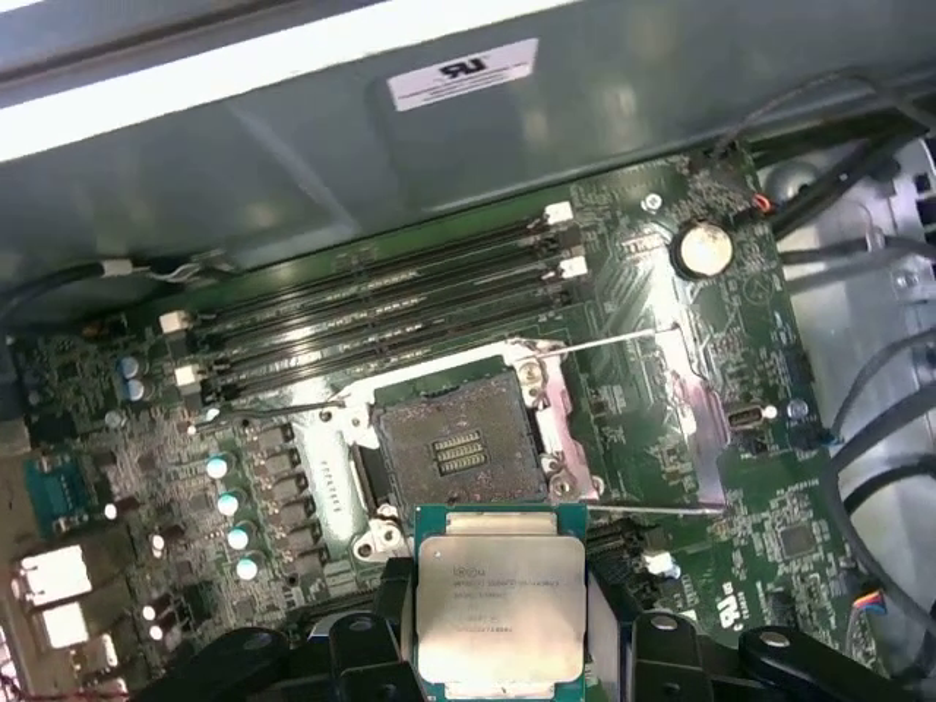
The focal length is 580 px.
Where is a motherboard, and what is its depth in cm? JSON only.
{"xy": [563, 402], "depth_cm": 21.9}
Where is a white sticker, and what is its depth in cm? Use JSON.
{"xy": [476, 72], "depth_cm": 11.8}
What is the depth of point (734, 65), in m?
0.15
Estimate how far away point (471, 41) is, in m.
0.11
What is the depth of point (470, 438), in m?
0.23
